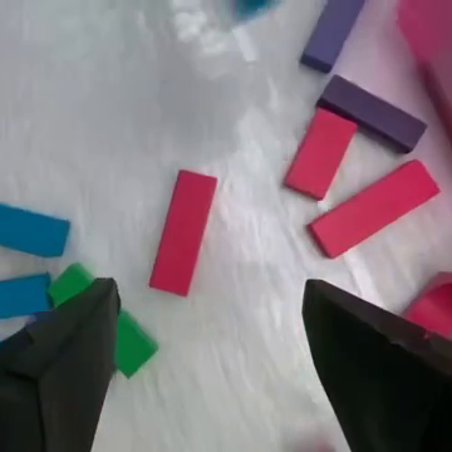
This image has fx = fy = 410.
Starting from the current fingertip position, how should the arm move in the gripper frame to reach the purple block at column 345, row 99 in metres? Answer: Right 0.111 m, then up 0.037 m, then forward 0.210 m.
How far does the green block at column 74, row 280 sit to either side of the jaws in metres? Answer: Left 0.085 m.
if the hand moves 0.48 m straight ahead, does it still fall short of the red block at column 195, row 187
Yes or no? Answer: No.
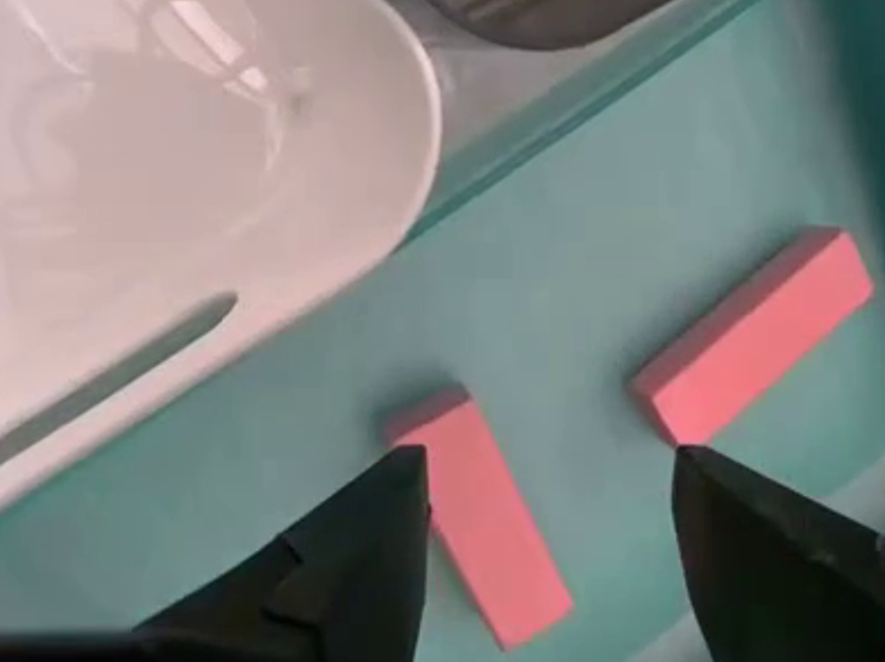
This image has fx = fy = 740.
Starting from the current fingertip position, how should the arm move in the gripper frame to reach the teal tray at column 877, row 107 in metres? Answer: Right 0.101 m, then up 0.050 m, then forward 0.119 m.
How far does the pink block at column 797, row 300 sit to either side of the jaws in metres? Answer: Right 0.080 m.
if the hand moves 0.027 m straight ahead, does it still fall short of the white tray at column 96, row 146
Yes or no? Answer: Yes.
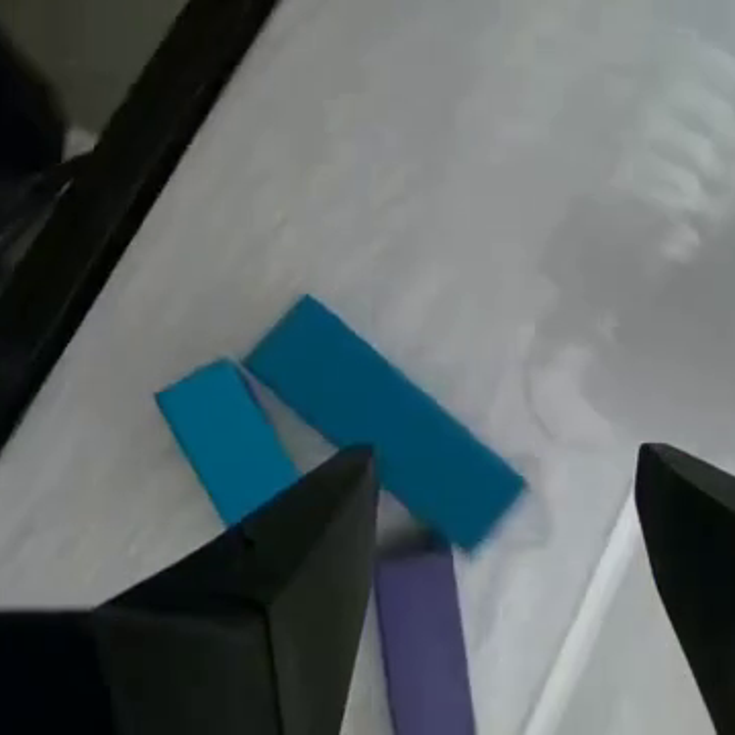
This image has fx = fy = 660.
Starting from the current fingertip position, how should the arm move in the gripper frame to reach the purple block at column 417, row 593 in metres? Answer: Left 0.016 m, then down 0.076 m, then forward 0.065 m.
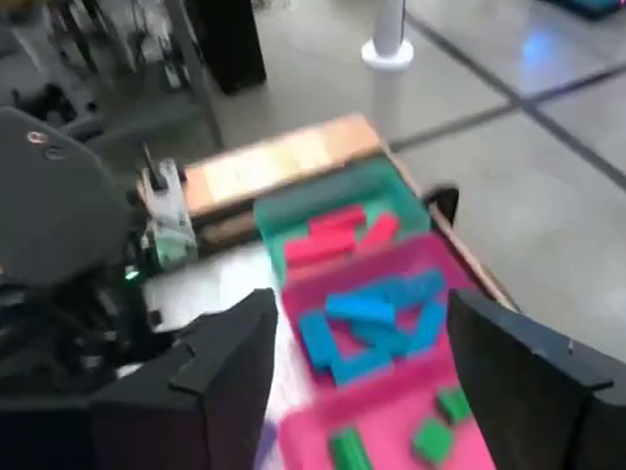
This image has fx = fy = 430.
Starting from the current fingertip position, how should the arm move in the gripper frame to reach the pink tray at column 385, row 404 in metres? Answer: Right 0.051 m, then down 0.247 m, then forward 0.236 m.
